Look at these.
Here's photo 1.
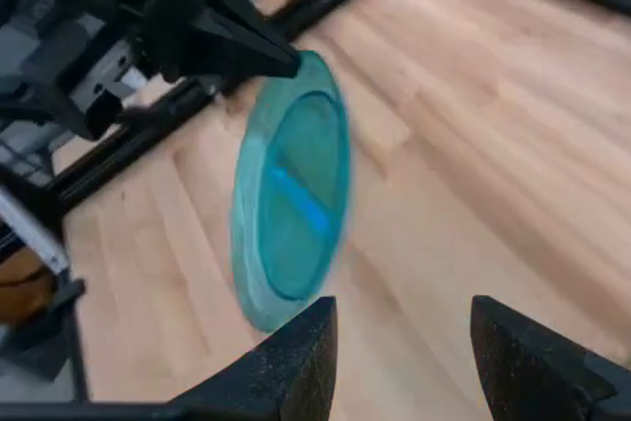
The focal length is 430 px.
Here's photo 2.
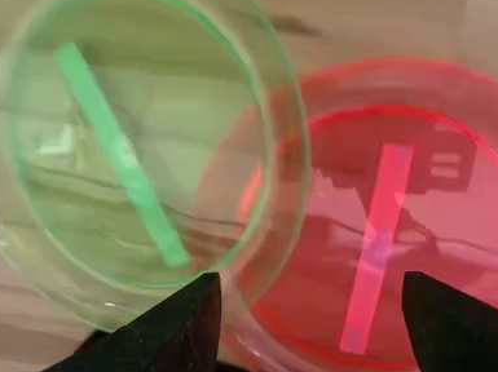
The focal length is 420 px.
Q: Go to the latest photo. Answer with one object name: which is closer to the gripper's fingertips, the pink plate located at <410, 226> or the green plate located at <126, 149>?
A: the pink plate
